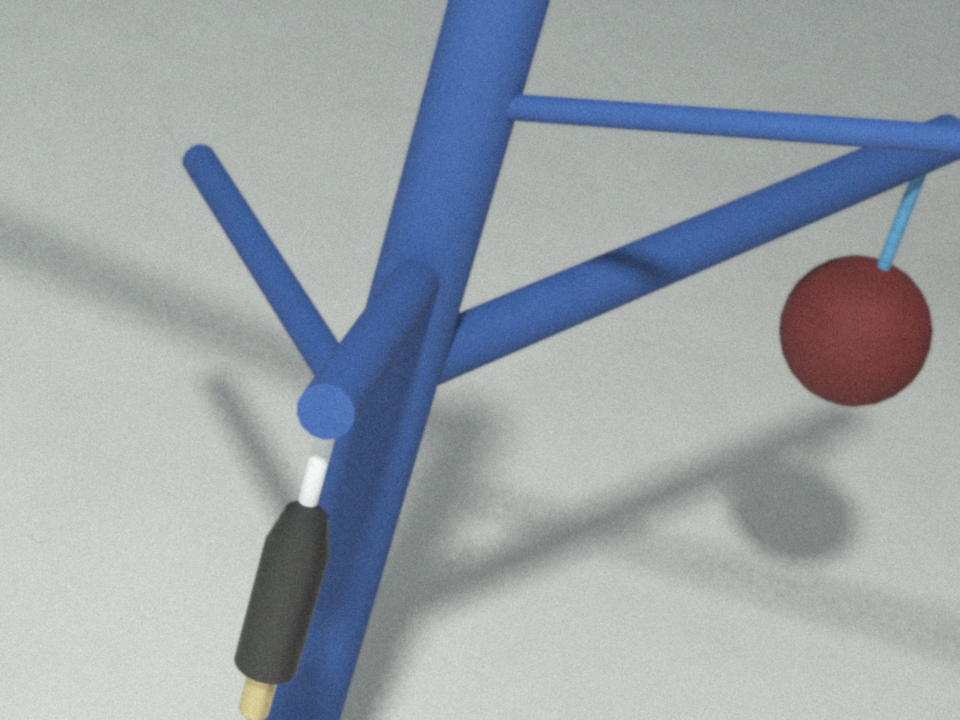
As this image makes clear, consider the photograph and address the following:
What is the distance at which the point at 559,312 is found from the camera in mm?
468

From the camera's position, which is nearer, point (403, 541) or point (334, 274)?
point (403, 541)

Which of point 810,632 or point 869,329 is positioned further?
point 810,632

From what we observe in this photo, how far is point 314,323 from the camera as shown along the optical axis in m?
0.481

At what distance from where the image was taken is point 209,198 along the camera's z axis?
1.730ft

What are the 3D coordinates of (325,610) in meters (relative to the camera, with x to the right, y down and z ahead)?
(-0.033, 0.053, 0.465)

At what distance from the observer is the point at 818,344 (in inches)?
22.09

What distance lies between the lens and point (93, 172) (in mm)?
900

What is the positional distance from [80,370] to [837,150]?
0.539 m

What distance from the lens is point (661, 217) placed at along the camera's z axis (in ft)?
3.347

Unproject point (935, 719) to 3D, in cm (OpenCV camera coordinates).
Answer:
(14.7, 11.6, 70.6)

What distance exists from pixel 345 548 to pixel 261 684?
8.1 cm

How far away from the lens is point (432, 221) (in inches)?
16.66

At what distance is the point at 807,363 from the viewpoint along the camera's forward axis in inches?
22.27

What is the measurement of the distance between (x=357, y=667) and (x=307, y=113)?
0.425 m

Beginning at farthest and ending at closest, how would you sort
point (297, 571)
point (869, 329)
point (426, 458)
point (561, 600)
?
point (426, 458)
point (561, 600)
point (869, 329)
point (297, 571)

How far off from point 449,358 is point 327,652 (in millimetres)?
71
